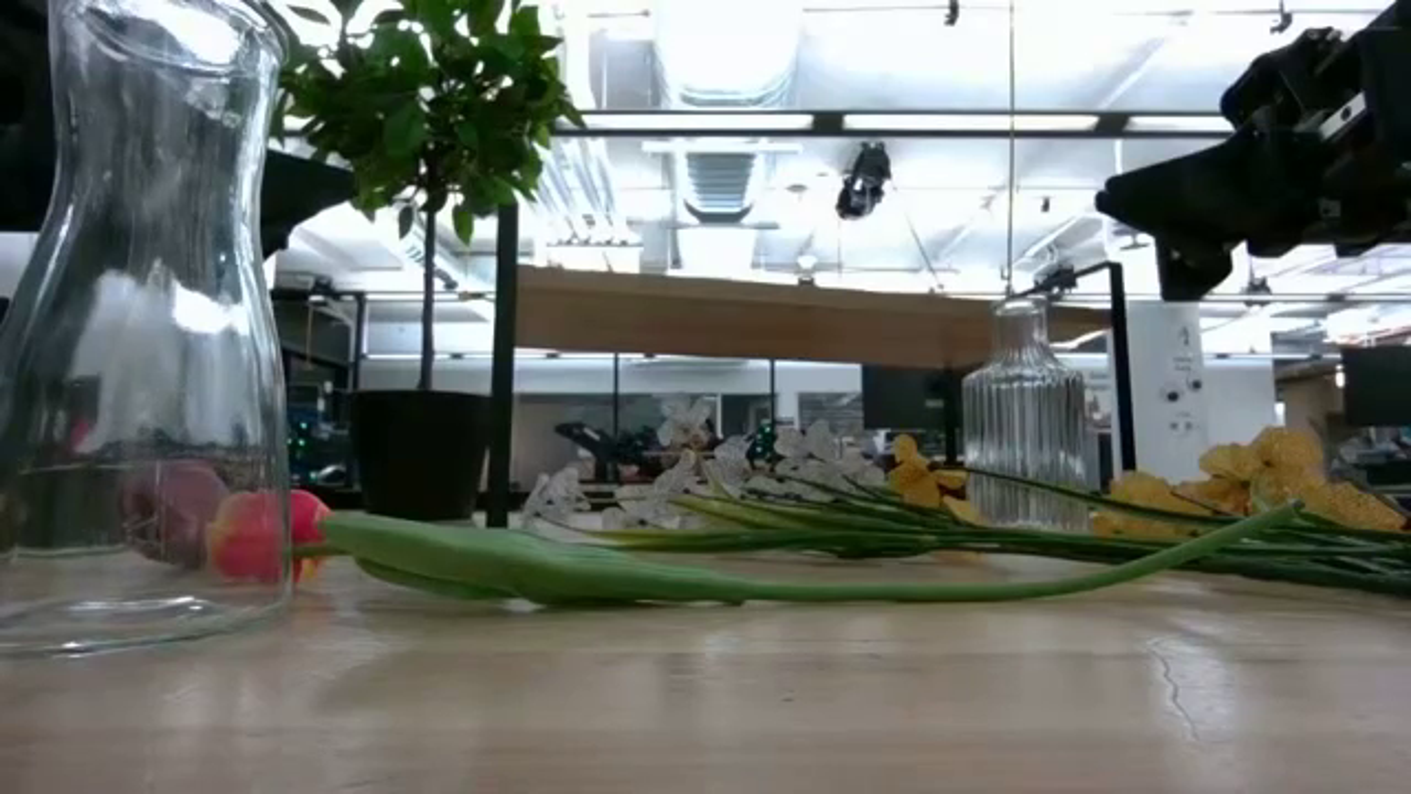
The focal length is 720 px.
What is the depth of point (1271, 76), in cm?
39.9
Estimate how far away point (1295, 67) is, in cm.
38.9
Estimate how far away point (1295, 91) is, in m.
0.39
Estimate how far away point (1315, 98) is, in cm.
38.3
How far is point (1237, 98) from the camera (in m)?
0.42
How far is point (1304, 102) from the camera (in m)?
0.39
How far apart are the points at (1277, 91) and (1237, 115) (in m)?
0.03
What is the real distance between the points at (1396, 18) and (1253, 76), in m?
0.07
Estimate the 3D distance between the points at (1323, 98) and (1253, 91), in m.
0.04
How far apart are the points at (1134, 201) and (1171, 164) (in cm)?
2.5
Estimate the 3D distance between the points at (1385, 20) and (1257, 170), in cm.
13.8
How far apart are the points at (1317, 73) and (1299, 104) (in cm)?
5.4
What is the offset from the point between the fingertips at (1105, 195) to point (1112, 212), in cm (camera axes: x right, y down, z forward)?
0.7, 0.9, 0.5
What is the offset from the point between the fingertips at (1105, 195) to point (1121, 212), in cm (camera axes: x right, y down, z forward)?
1.0, 0.9, 0.2
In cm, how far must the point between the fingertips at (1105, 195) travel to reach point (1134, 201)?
1.6
